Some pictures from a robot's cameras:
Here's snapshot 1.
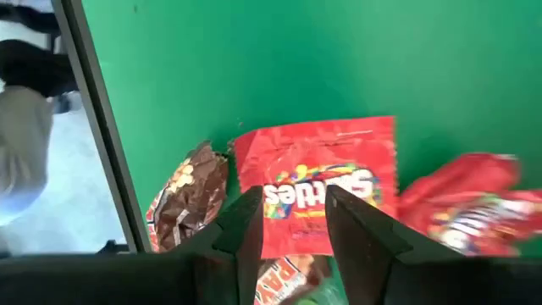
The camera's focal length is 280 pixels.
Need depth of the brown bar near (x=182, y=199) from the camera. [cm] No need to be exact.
Approx. 14 centimetres
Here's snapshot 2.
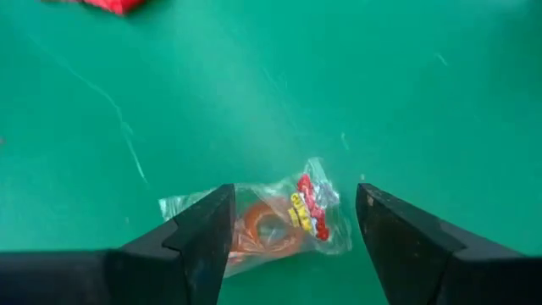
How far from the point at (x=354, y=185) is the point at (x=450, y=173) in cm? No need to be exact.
Approx. 5 centimetres
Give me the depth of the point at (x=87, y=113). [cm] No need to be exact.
Approx. 13 centimetres
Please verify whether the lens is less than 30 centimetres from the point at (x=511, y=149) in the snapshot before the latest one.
Yes
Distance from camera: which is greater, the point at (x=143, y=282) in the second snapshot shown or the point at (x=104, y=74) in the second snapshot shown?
The point at (x=104, y=74) in the second snapshot shown
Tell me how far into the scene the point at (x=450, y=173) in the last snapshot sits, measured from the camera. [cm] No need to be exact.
Approx. 13 centimetres
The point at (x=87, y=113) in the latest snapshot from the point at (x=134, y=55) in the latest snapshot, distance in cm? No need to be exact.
Approx. 4 centimetres
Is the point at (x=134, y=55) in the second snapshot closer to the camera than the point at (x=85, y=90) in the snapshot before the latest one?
Yes
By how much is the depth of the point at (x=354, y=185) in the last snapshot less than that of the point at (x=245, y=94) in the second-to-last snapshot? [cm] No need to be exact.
3 centimetres
